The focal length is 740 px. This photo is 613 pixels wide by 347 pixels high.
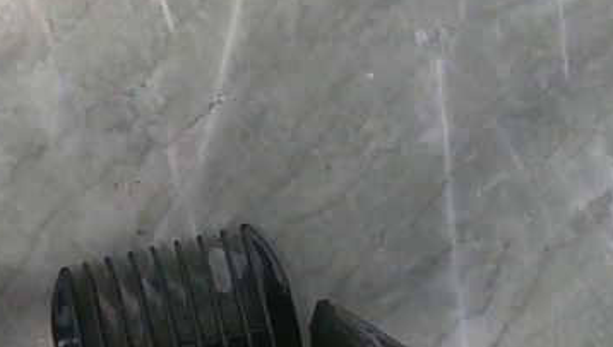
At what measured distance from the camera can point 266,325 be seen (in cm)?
14.3

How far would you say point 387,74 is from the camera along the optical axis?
0.496 feet

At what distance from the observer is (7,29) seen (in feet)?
0.440

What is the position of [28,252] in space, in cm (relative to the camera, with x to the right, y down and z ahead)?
(-5.7, 1.6, 14.5)

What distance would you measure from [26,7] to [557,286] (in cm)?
12.4

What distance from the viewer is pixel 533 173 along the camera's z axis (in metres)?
0.162

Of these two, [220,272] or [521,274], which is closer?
[220,272]

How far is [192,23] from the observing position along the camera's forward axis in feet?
0.463

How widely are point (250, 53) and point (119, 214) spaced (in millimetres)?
41

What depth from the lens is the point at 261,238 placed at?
0.492 feet

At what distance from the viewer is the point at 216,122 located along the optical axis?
14.6 cm

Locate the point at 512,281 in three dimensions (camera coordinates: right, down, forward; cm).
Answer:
(4.2, 2.3, 16.7)

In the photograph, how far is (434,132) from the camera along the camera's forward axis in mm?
156

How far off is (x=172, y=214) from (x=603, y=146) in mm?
88

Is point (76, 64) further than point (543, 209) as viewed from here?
No

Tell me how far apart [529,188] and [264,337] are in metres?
0.063

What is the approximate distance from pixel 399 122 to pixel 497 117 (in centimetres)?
1.9

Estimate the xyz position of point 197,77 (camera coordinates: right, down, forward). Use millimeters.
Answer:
(-21, -19, 144)

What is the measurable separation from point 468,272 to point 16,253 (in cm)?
9.5

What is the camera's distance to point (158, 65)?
142 mm
